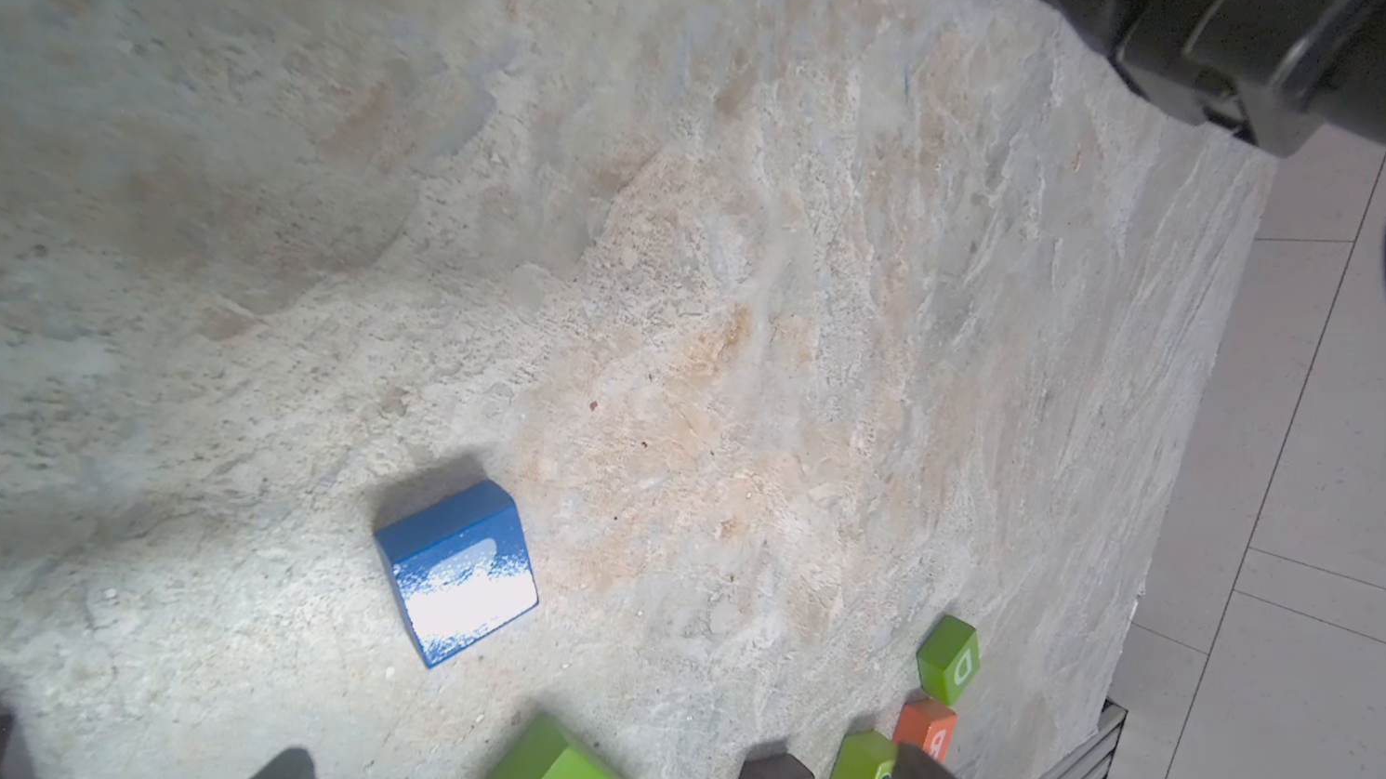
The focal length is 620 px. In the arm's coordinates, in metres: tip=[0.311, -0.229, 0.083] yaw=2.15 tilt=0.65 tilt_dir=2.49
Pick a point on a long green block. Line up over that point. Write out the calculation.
Long green block: at (865, 754)
Spot straight below the gripper: (464, 600)
Offset right in the image ~ 0.184 m
Offset up in the image ~ -0.138 m
Image right, in the arm's axes = (cos(yaw), sin(yaw)) = (cos(2.15), sin(2.15)) = (-0.547, 0.837)
Image up, in the arm's axes = (-sin(yaw), cos(yaw)) = (-0.837, -0.547)
Move = offset right * image right + offset up * image up = 0.184 * (-0.547, 0.837) + (-0.138) * (-0.837, -0.547) = (0.015, 0.229) m
Goal = tip + move = (0.311, -0.229) + (0.015, 0.229) = (0.326, 0.000) m
Distance to move = sqrt(0.015**2 + 0.229**2) = 0.229 m
Lined up already (within 0.02 m)? 0.229 >= 0.02, so no
